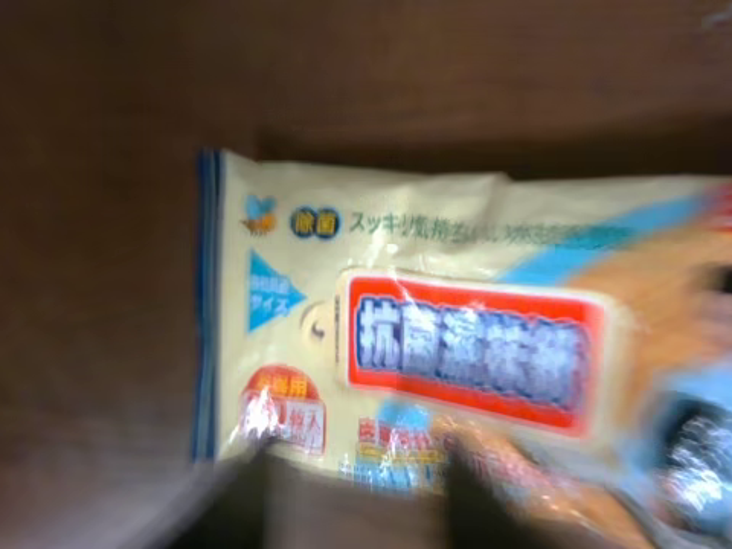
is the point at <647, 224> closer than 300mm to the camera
yes
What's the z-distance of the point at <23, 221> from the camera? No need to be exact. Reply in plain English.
The point at <23, 221> sits about 269mm away.
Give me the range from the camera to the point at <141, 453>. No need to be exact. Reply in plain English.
Close to 255mm.
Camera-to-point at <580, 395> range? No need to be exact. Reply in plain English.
That's 155mm.
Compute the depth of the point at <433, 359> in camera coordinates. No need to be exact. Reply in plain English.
Roughly 173mm.
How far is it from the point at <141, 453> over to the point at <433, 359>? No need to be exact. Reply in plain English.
About 175mm.
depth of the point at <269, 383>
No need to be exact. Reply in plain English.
Depth: 195mm.
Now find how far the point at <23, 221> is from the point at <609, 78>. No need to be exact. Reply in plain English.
Estimated: 295mm.
